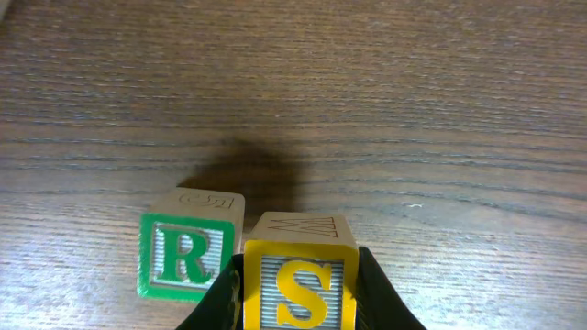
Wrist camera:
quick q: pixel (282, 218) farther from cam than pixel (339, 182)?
Nope.
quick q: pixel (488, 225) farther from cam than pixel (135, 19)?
Yep.
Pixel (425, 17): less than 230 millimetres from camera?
Yep.
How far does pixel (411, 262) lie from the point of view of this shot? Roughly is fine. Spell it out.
One hundred thirty-five millimetres.
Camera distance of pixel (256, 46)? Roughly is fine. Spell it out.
One hundred fifteen millimetres.
